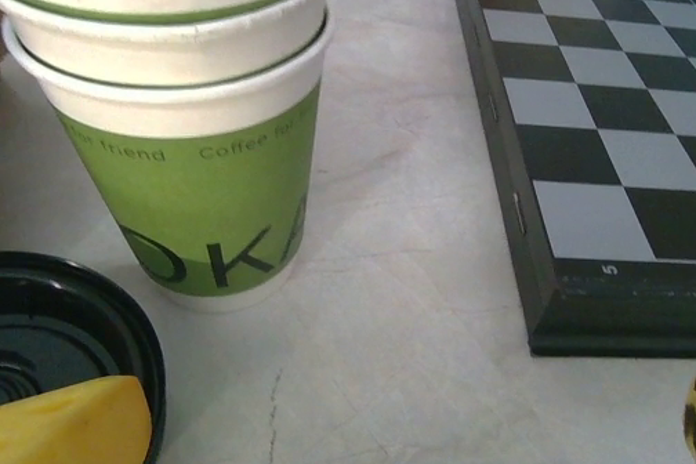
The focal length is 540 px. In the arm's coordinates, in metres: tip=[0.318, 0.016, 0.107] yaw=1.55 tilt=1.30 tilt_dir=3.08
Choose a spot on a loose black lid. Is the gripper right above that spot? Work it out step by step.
Loose black lid: at (42, 341)
Where the gripper would land: below the picture
Offset right in the picture ≈ -0.108 m
Offset up in the picture ≈ 0.048 m
Picture right, in the arm's axes = (cos(yaw), sin(yaw)) = (cos(1.55), sin(1.55)) = (0.021, 1.000)
Picture up, in the arm's axes = (-sin(yaw), cos(yaw)) = (-1.000, 0.021)
Move = offset right × picture right + offset up × picture up = -0.108 × (0.021, 1.000) + 0.048 × (-1.000, 0.021) = (-0.050, -0.107) m
Target = tip + move = (0.318, 0.016) + (-0.050, -0.107) = (0.268, -0.091) m
Length of the move = √((-0.050)² + (-0.107)²) = 0.118 m
Lined up (within 0.02 m)? 0.118 ≥ 0.02, so no
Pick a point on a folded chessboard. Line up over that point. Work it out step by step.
Folded chessboard: at (635, 113)
Where the gripper would land: below the picture
Offset right in the picture ≈ 0.120 m
Offset up in the picture ≈ 0.186 m
Picture right, in the arm's axes = (cos(yaw), sin(yaw)) = (cos(1.55), sin(1.55)) = (0.021, 1.000)
Picture up, in the arm's axes = (-sin(yaw), cos(yaw)) = (-1.000, 0.021)
Move = offset right × picture right + offset up × picture up = 0.120 × (0.021, 1.000) + 0.186 × (-1.000, 0.021) = (-0.183, 0.124) m
Target = tip + move = (0.318, 0.016) + (-0.183, 0.124) = (0.135, 0.140) m
Length of the move = √((-0.183)² + 0.124²) = 0.221 m
Lined up before moving (within 0.02 m)? 0.221 ≥ 0.02, so no
